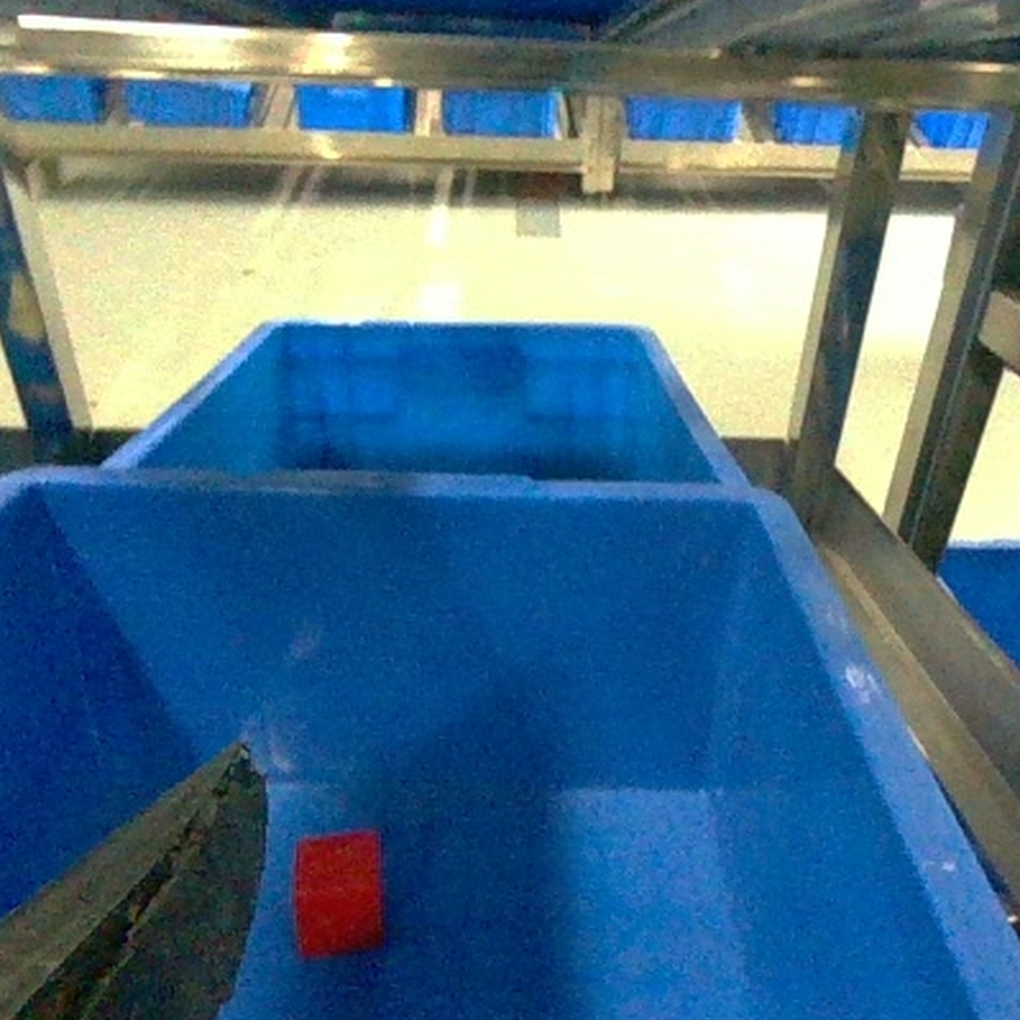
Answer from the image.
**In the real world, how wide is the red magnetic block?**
3.5 cm.

